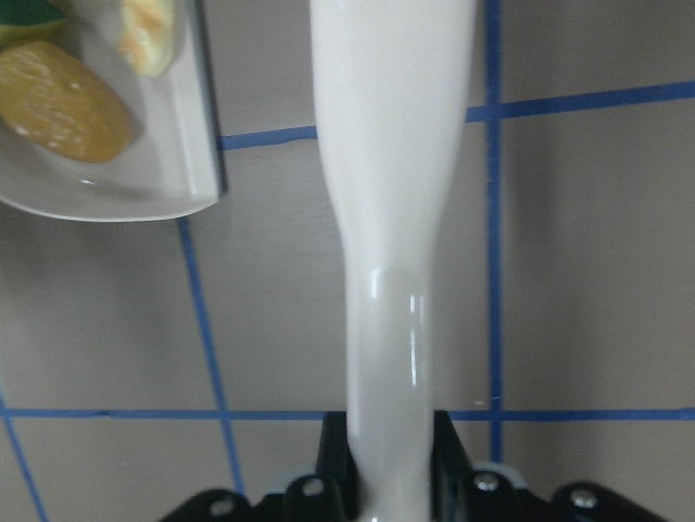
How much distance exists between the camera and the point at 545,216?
0.348m

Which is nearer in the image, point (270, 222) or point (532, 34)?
point (532, 34)

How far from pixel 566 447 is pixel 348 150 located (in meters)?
0.369

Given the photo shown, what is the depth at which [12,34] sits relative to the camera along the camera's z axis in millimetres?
327

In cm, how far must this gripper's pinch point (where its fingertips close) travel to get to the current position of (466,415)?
27.4

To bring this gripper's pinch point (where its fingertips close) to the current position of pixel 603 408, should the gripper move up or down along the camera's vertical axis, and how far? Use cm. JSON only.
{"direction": "down", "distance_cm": 5.7}

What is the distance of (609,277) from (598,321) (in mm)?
34

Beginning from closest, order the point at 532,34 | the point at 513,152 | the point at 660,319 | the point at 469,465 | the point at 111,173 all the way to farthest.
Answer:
1. the point at 469,465
2. the point at 532,34
3. the point at 513,152
4. the point at 660,319
5. the point at 111,173

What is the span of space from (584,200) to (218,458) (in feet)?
1.264

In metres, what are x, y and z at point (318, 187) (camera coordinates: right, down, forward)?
(-0.026, -0.051, 0.367)

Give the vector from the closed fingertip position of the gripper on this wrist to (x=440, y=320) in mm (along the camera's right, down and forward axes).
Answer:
(56, -12, 228)

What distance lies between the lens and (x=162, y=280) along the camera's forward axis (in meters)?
0.415

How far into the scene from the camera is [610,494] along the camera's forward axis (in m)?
0.105

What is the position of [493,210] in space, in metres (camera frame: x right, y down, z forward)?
(0.098, -0.033, 0.352)

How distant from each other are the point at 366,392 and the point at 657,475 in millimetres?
383

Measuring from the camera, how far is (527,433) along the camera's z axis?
0.408m

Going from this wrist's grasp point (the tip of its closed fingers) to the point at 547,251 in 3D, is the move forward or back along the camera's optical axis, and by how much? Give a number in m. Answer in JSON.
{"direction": "forward", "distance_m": 0.197}

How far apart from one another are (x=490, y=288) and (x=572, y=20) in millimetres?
184

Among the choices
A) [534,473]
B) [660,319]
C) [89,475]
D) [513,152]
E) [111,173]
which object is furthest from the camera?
[89,475]

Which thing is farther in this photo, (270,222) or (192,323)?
(192,323)

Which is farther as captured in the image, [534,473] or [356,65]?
[534,473]

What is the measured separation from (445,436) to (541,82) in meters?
0.260

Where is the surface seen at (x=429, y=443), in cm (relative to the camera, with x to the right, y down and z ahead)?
(2.1, 5.2, 14.0)

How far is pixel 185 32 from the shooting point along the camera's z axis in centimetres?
34.2

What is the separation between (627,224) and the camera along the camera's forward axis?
1.120 feet

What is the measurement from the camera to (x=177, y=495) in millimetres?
494

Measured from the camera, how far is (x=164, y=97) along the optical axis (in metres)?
0.362
